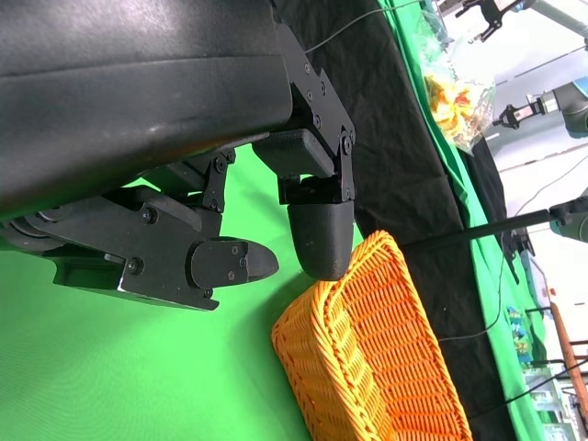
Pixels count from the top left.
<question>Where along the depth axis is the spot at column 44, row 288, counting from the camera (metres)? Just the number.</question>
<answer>0.202</answer>
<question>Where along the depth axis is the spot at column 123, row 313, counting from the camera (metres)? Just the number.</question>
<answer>0.233</answer>
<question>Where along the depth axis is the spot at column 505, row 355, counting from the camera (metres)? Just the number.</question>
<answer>0.780</answer>
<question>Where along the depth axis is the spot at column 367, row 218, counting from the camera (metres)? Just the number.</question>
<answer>0.816</answer>
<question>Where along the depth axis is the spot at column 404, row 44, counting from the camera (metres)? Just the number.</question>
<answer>0.706</answer>
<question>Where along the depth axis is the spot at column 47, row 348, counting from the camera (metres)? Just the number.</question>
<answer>0.195</answer>
